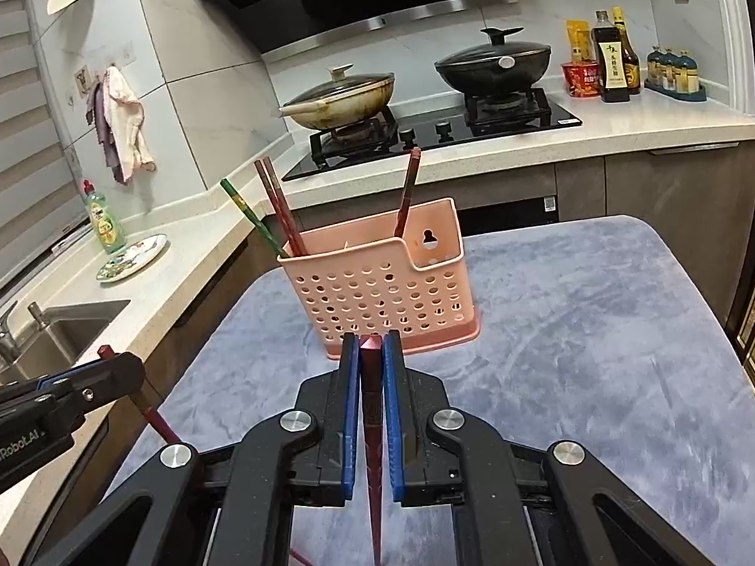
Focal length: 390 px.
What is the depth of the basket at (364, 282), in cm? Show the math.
Physical span: about 17.9 cm
Edges: (303, 306), (465, 267)
Span in the image = sqrt((465 - 303)^2 + (306 - 267)^2) = 167 px
Distance from the camera = focal length * physical span / span in the image = 390 * 17.9 / 167 = 41.8 cm
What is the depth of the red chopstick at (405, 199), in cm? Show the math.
Physical span: about 8.6 cm
Edges: (398, 237), (417, 146)
Span in the image = sqrt((417 - 398)^2 + (237 - 146)^2) = 93 px
Distance from the camera = focal length * physical span / span in the image = 390 * 8.6 / 93 = 36.1 cm
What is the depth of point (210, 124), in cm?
95.7
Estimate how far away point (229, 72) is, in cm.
105.8
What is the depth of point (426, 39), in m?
1.165
